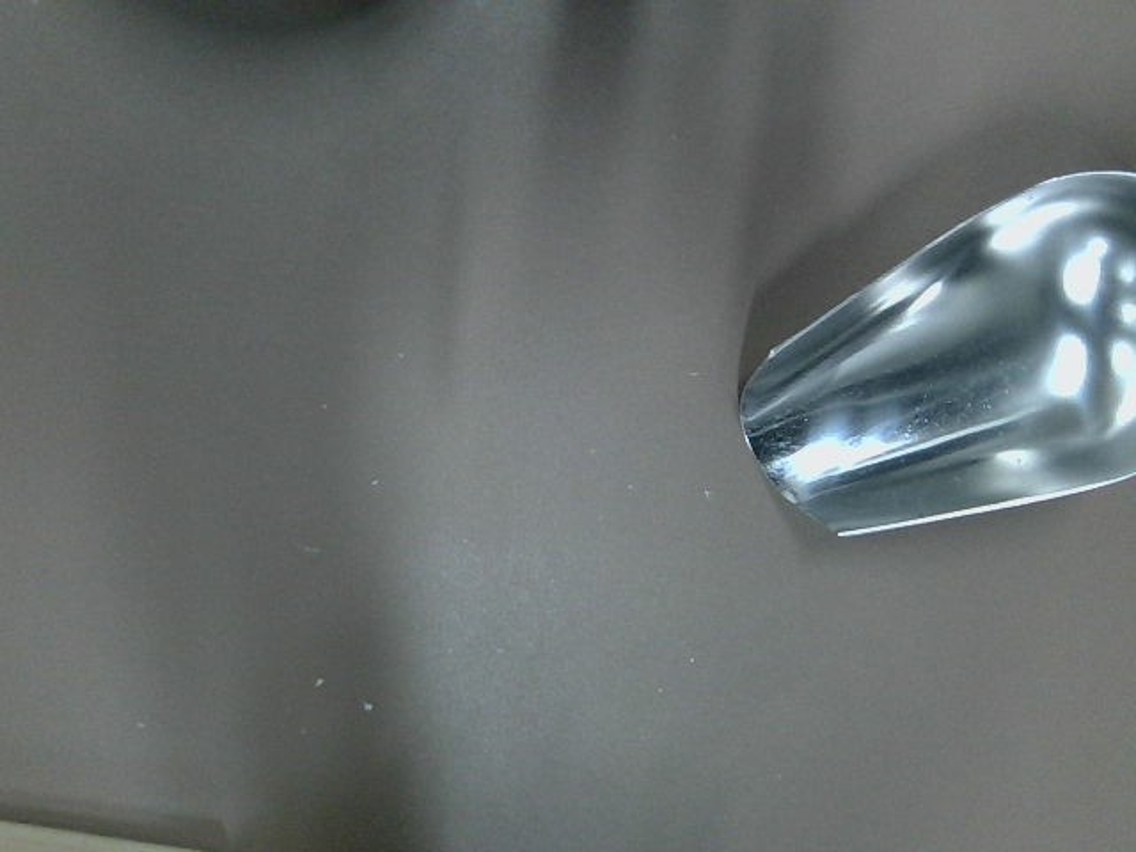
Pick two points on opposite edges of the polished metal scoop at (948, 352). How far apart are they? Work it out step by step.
True span ≈ 9.3 cm
Opposite edges: (928, 245), (979, 512)
Span in the image = √((979 - 928)² + (512 - 245)²) = 272 px
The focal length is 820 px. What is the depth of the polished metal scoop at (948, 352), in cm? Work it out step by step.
Depth = focal length · true span / span in the image = 820 · 9.3 / 272 = 28.0 cm
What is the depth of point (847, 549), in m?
0.300
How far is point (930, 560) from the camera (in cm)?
30.3
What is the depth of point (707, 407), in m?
0.286
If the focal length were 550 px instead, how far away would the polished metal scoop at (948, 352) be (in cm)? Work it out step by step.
Depth = focal length · true span / span in the image = 550 · 9.3 / 272 = 18.8 cm
